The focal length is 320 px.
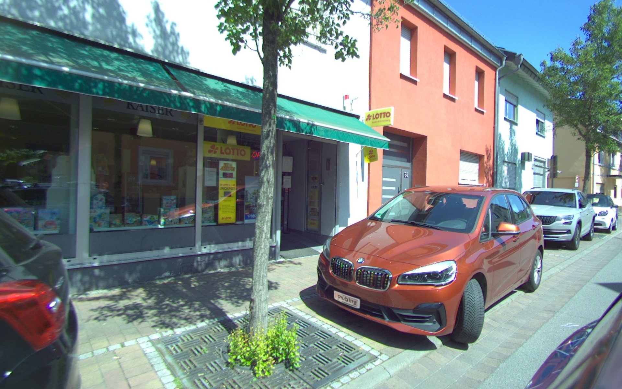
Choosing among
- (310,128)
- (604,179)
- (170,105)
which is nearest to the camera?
(170,105)

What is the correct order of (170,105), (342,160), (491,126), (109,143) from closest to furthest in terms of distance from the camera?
(170,105) → (342,160) → (109,143) → (491,126)

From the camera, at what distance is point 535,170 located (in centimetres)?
1734

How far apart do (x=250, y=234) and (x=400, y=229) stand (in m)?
3.15

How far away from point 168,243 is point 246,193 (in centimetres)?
160

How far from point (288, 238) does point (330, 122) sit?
3203mm

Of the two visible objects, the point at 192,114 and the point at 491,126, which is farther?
the point at 491,126

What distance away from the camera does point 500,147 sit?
14.2m

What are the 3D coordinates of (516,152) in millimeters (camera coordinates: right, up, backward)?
(10132, 1795, -15547)

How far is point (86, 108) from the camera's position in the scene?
14.1 ft

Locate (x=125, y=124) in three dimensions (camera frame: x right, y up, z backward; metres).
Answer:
(-4.71, 1.66, -8.36)

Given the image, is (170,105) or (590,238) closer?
(170,105)

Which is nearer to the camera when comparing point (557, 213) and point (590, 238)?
point (557, 213)

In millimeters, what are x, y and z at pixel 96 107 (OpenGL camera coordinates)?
(-2895, 1102, -4432)

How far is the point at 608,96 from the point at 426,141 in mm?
8488

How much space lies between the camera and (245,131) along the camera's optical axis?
6.00 m

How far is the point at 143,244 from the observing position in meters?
4.83

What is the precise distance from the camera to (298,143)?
869 centimetres

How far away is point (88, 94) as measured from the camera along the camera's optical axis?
128 inches

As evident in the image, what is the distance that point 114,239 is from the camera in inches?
180

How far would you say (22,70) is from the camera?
2.96m

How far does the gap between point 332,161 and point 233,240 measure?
10.1ft

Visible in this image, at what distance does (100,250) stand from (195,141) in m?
7.12
